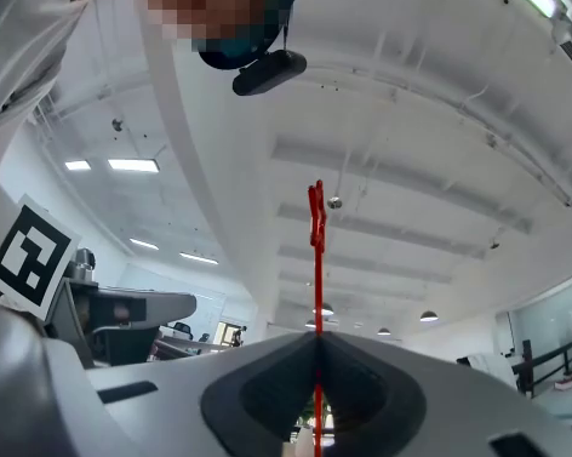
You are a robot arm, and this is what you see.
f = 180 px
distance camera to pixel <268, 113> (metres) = 2.27
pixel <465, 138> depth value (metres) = 1.62
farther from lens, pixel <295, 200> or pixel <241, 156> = pixel <295, 200>
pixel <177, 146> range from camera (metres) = 1.20
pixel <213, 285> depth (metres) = 5.91
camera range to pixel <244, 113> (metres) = 1.72
